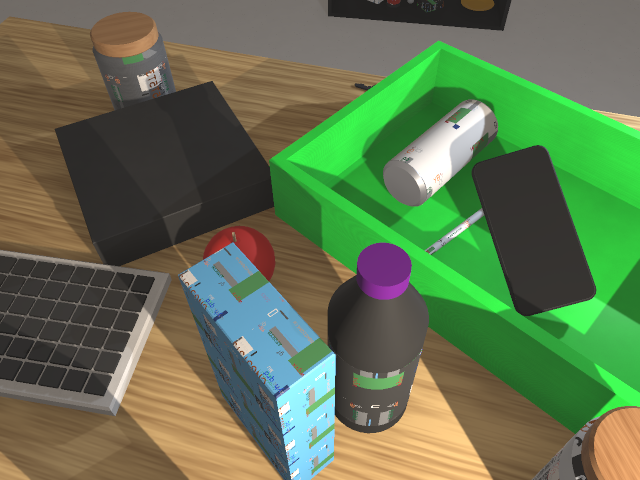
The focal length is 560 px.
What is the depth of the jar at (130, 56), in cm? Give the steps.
Real size ~ 9.6 cm
Endpoints: (118, 13), (144, 100)
Apparent size = sqrt((144 - 118)**2 + (100 - 13)**2) = 91 px
Distance from the camera = focal length * real size / apparent size = 560 * 9.6 / 91 = 59.1 cm
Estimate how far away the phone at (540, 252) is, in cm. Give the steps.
Real size ~ 14.0 cm
Endpoints: (508, 153), (558, 307)
Apparent size = sqrt((558 - 508)**2 + (307 - 153)**2) = 162 px
Distance from the camera = focal length * real size / apparent size = 560 * 14.0 / 162 = 48.4 cm
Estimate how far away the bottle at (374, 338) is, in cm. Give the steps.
Real size ~ 6.0 cm
Endpoints: (327, 338), (424, 338)
Apparent size = 424 - 327 = 97 px
Distance from the camera = focal length * real size / apparent size = 560 * 6.0 / 97 = 34.6 cm
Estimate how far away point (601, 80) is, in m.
2.099
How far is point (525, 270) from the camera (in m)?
0.479
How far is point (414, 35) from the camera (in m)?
2.308
